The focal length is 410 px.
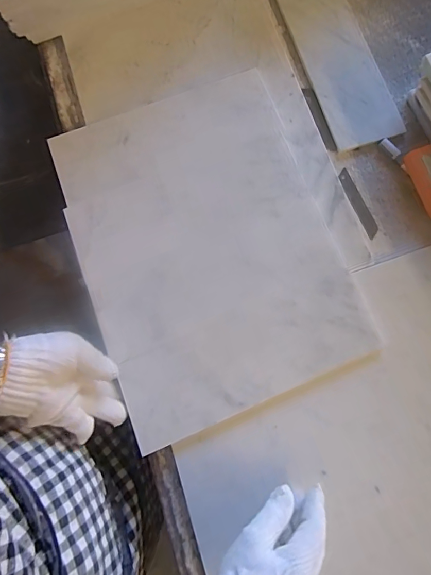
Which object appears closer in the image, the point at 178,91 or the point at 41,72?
the point at 178,91

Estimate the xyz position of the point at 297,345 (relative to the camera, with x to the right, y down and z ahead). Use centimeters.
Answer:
(9.8, 6.3, 49.8)

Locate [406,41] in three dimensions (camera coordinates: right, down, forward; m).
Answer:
(0.284, -0.363, 0.539)

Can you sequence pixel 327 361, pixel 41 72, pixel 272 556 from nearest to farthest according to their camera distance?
pixel 272 556 → pixel 327 361 → pixel 41 72

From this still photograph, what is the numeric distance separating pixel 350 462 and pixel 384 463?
4.0 centimetres

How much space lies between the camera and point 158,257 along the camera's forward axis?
0.53 metres

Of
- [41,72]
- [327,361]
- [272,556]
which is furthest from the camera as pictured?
[41,72]

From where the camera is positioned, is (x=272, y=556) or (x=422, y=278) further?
(x=422, y=278)

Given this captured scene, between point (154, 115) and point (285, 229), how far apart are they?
0.773 ft

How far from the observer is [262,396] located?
50.3 centimetres

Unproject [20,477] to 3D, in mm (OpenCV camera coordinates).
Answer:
(-170, 161, 414)

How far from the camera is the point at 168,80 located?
540 mm

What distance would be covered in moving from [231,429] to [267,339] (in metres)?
0.11

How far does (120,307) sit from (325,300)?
246 mm

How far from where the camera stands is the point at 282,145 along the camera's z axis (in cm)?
51.7

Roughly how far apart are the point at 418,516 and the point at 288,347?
0.23m

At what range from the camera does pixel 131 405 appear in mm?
502

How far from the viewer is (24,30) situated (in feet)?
1.73

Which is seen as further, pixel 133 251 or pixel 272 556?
pixel 133 251

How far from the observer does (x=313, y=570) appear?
414 millimetres

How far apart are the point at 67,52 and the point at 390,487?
69.4cm

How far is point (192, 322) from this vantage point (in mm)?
514

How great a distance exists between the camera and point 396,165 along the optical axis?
1.728 feet
